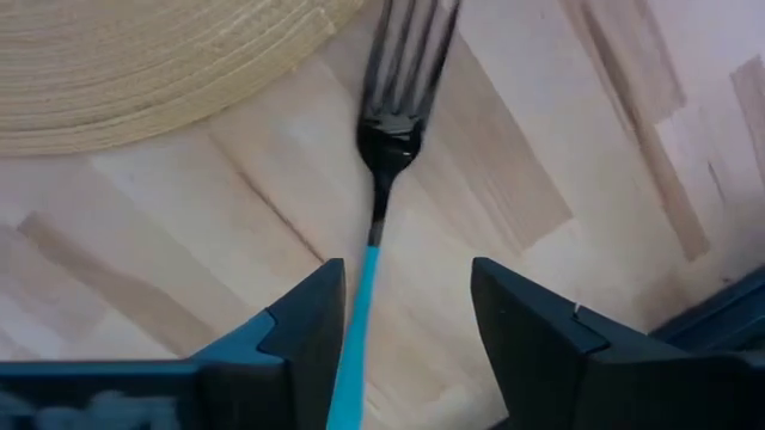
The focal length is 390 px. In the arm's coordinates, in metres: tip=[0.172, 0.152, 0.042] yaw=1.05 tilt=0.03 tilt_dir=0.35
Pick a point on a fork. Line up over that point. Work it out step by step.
Fork: pixel (383, 157)
Going straight down, the gripper lands at: (402, 207)
Error right in the image ≈ -0.008 m
Error up in the image ≈ 0.022 m
Image right, in the arm's axes = (cos(yaw), sin(yaw)) = (cos(1.05), sin(1.05)) = (0.498, 0.867)
Image up, in the arm's axes = (-sin(yaw), cos(yaw)) = (-0.867, 0.498)
Move = error right × image right + error up × image up = -0.008 × (0.498, 0.867) + 0.022 × (-0.867, 0.498) = (-0.023, 0.004) m
Target = tip + move = (0.172, 0.152) + (-0.023, 0.004) = (0.149, 0.156) m
Distance to move = √((-0.023)² + 0.004²) = 0.023 m
Lined up before the move (within 0.02 m)? 0.023 ≥ 0.02, so no
